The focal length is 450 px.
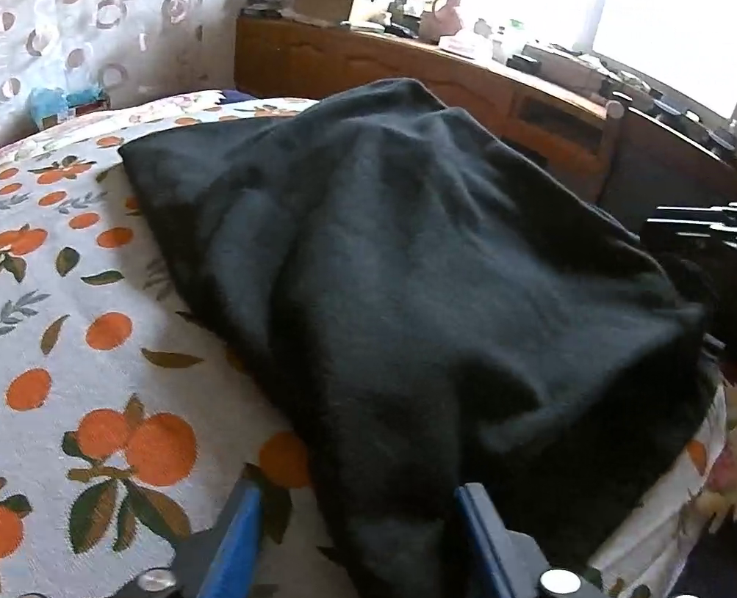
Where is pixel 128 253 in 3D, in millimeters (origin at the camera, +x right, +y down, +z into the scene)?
(-116, -27, 201)

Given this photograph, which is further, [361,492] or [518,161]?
[518,161]

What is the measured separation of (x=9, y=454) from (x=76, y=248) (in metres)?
0.12

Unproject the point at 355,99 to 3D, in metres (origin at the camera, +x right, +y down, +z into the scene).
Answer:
(-0.008, -0.140, 0.295)

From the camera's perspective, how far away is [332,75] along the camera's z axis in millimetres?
1625

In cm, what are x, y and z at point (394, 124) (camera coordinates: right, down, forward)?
(1.6, -10.6, 25.8)

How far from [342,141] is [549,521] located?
20.6cm

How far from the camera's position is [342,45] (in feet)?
5.06

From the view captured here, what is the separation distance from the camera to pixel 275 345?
0.15m

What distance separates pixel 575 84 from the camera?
1.32m

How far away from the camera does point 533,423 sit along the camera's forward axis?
13.5 centimetres

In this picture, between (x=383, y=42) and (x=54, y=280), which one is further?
(x=383, y=42)

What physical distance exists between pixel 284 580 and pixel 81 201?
24.9 centimetres

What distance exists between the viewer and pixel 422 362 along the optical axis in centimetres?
13.7

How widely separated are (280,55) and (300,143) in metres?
1.84

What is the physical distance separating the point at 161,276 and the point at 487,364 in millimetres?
144

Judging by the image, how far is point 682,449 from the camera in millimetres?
164

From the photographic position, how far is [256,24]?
5.812 ft

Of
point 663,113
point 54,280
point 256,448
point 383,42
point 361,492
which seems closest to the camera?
point 361,492

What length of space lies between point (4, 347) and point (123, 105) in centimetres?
199.9

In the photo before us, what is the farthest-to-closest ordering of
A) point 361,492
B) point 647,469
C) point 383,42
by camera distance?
point 383,42 → point 647,469 → point 361,492

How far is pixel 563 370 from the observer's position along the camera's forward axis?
156mm

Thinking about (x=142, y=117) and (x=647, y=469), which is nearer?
(x=647, y=469)
